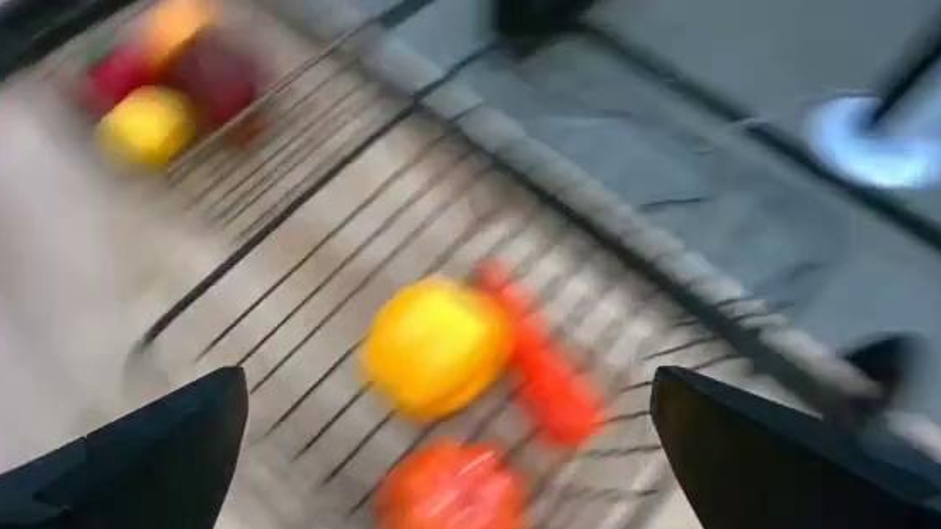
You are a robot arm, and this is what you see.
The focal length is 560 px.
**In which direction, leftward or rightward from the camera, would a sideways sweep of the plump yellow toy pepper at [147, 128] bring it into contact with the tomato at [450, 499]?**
rightward

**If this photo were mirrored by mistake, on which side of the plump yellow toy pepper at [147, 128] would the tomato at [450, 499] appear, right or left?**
left

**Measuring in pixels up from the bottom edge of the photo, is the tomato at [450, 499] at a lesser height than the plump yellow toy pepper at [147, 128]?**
yes

